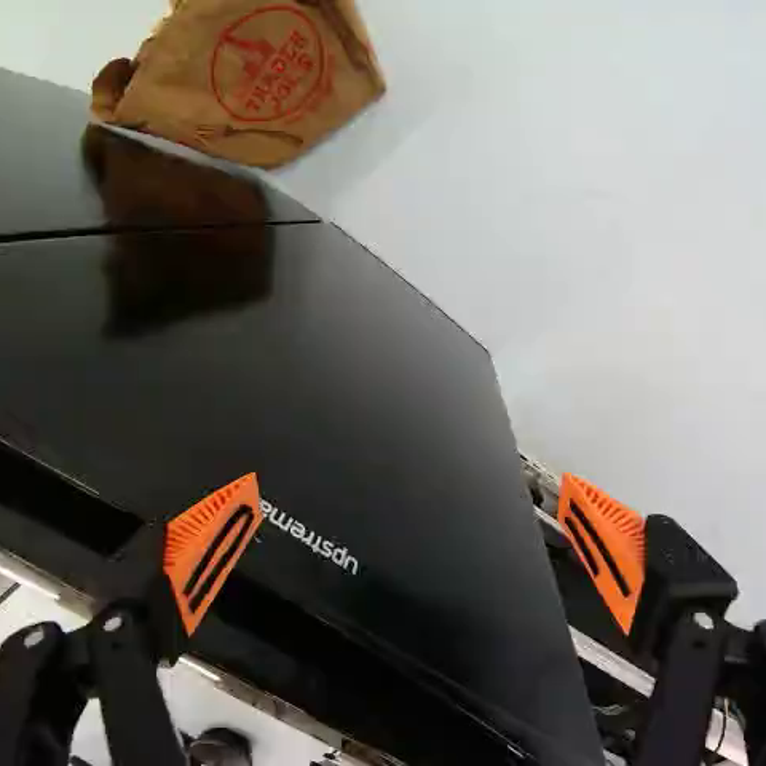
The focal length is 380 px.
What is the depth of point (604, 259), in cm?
82.0
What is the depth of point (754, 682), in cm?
10.0
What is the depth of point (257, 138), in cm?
67.8
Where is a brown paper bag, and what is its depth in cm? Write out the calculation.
Location: (265, 72)
Edge pixels: (94, 84), (383, 84)
Size in pixels = 383 - 94 = 289 px
True size: about 45.2 cm
Depth = focal length * true size / size in pixels = 380 * 45.2 / 289 = 59.4 cm
